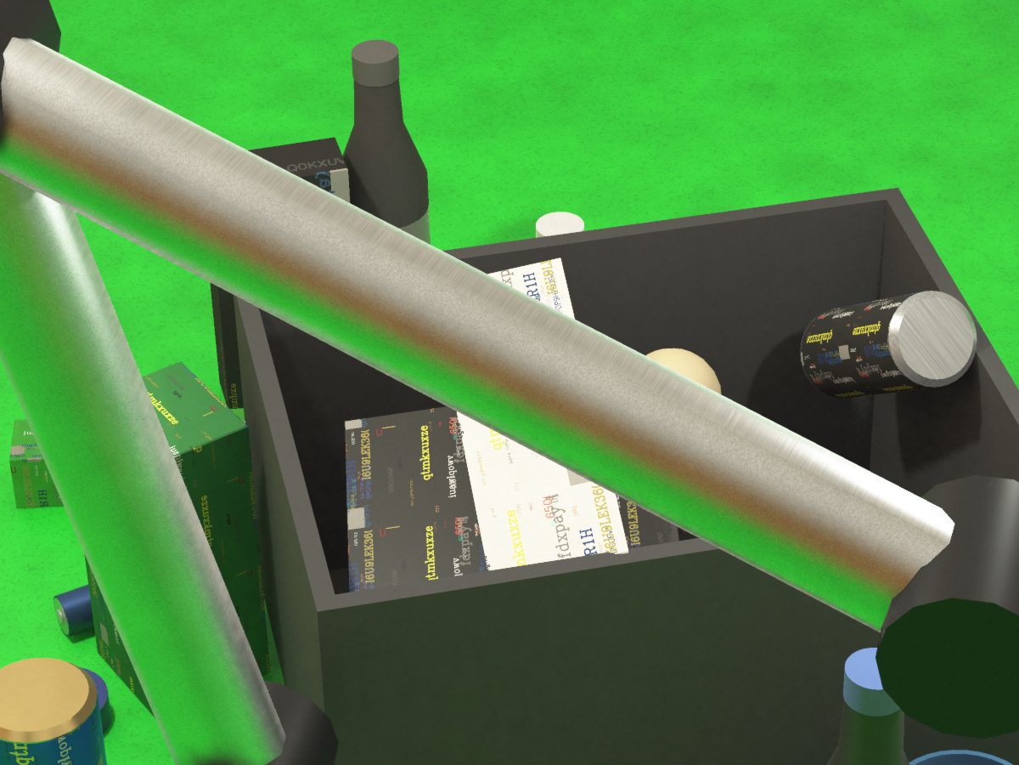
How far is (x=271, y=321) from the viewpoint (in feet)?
5.779

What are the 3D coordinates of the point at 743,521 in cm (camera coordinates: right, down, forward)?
(9.3, 5.5, 120.7)

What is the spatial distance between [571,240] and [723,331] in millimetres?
122

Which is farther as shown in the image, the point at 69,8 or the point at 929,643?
the point at 69,8

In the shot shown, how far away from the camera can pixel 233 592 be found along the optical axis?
5.763 feet

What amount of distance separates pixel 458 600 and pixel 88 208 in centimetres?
36.2

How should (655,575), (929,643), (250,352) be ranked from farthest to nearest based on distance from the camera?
(250,352) > (655,575) > (929,643)

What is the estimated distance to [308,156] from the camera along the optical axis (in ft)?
6.350

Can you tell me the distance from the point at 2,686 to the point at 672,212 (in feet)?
2.463

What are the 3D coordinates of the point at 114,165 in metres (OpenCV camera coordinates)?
(-0.161, -0.088, 1.239)

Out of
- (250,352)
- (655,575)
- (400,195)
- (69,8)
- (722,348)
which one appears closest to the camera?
(655,575)

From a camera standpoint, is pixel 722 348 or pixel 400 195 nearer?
pixel 722 348

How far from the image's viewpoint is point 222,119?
2.316m

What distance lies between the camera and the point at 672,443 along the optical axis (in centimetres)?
120.8

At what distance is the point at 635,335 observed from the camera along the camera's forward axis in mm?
1824

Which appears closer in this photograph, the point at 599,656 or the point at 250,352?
the point at 599,656

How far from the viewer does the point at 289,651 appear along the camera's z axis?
5.675 feet

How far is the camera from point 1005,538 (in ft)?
3.927

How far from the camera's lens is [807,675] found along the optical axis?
1613 millimetres

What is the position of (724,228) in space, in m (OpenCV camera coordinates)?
(0.126, -0.091, 1.792)

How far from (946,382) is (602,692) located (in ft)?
0.868

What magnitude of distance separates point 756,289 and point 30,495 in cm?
48.2

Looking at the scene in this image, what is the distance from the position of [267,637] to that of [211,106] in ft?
2.149
